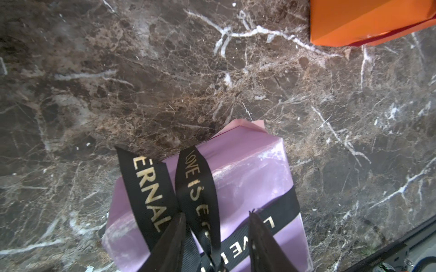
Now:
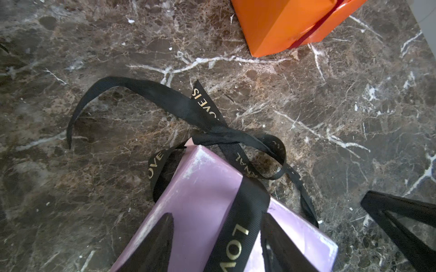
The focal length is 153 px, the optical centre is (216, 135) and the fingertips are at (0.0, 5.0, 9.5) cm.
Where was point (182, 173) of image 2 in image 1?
[258, 153]
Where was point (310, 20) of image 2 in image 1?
[390, 26]
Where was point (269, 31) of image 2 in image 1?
[346, 23]
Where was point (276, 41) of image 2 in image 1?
[343, 36]
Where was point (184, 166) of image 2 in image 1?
[260, 148]
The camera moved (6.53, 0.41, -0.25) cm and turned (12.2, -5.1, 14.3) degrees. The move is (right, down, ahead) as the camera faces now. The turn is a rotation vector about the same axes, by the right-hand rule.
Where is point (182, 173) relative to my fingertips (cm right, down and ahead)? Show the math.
Match in image 1: (258, 153)
Lens distortion: small
Without the rotation = (258, 153) rotated by (-12.2, 5.1, -14.3) degrees = (283, 174)
Shift in x = 283 - 182 = 101 px
Pixels from centre = 283 - 216 = 67 px
Depth = (focal length · move right - pixels from centre · move ahead) / shift = (153 · 6.53 - 67 · (-0.25)) / 101 = (999.09 - (-16.75)) / 101 = 1015.84 / 101 = 10.1 cm
Right of the camera = (x - centre x) · depth / focal length = (182 - 216) · 10.1 / 153 = -2.2 cm
Down from the camera = (y - centre y) · depth / focal length = (173 - 135) · 10.1 / 153 = 2.5 cm
From the fingertips = (right, down, depth) - fingertips = (-2.2, 2.5, 10.1) - (0.0, 5.0, 9.5) = (-2.2, -2.5, 0.6) cm
Is that point where the fingertips would close? no
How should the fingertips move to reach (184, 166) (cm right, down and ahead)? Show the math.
Match in image 1: (260, 148)
Lens distortion: small
Without the rotation = (260, 148) rotated by (-12.2, 5.1, -14.3) degrees = (283, 168)
Shift in x = 283 - 184 = 99 px
Pixels from centre = 283 - 216 = 67 px
Depth = (focal length · move right - pixels from centre · move ahead) / shift = (153 · 6.53 - 67 · (-0.25)) / 99 = (999.09 - (-16.75)) / 99 = 1015.84 / 99 = 10.3 cm
Right of the camera = (x - centre x) · depth / focal length = (184 - 216) · 10.3 / 153 = -2.2 cm
Down from the camera = (y - centre y) · depth / focal length = (166 - 135) · 10.3 / 153 = 2.1 cm
From the fingertips = (right, down, depth) - fingertips = (-2.2, 2.1, 10.3) - (0.0, 5.0, 9.5) = (-2.2, -2.9, 0.8) cm
Is that point where the fingertips would close? no
